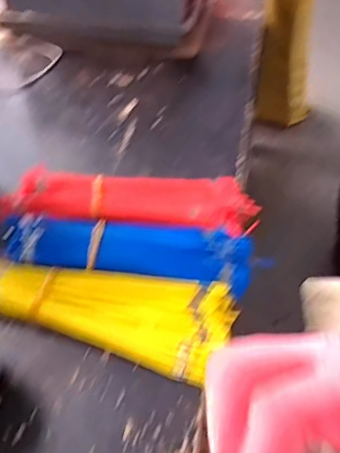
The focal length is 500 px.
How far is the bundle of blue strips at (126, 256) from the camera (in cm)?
50.3
